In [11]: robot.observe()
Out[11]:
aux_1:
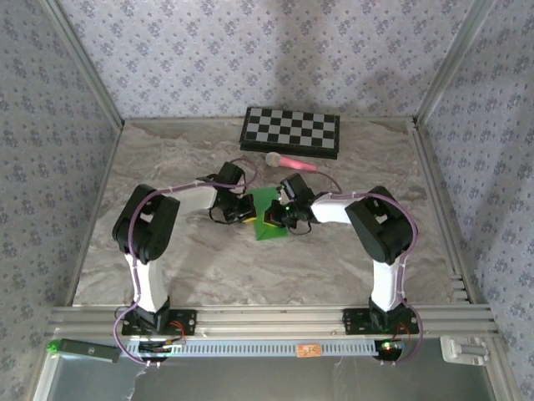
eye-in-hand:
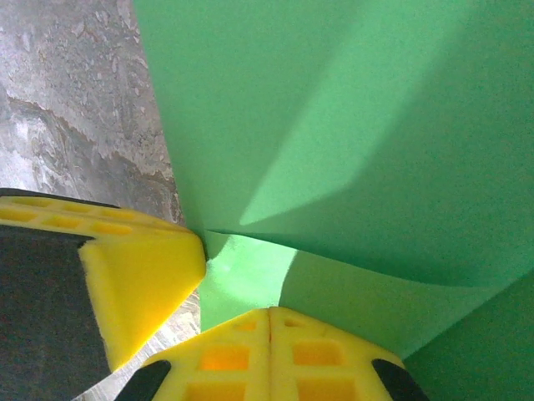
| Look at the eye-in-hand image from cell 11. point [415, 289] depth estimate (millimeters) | 63 |
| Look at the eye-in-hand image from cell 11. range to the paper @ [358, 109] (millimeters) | 63 |
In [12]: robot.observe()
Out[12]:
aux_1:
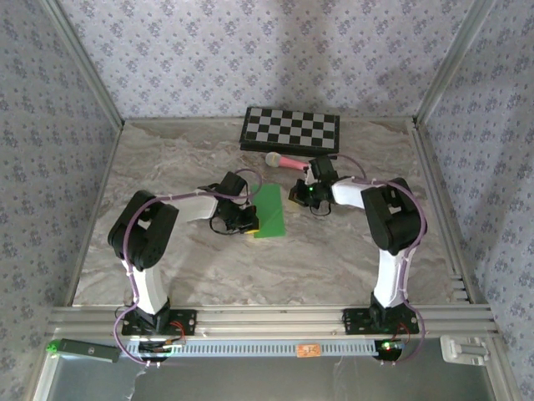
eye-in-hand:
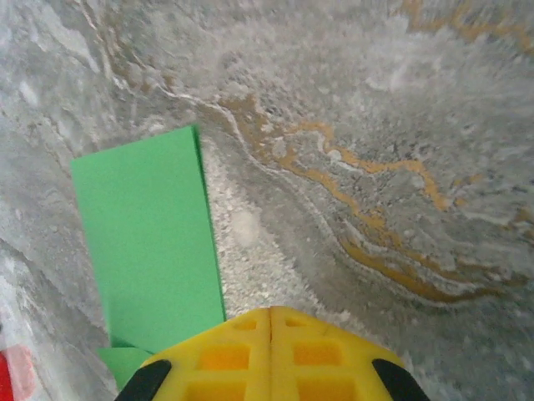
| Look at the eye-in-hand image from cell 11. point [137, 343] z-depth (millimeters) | 86 |
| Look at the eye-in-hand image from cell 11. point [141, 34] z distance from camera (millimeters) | 107 |
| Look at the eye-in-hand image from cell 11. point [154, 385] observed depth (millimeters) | 56 |
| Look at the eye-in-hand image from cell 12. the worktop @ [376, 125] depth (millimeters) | 73 |
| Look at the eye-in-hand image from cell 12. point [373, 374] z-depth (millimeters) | 58 |
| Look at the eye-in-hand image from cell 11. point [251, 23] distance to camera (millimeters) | 75 |
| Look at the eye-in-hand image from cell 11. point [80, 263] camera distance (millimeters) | 76 |
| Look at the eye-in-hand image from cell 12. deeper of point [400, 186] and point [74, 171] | point [74, 171] |
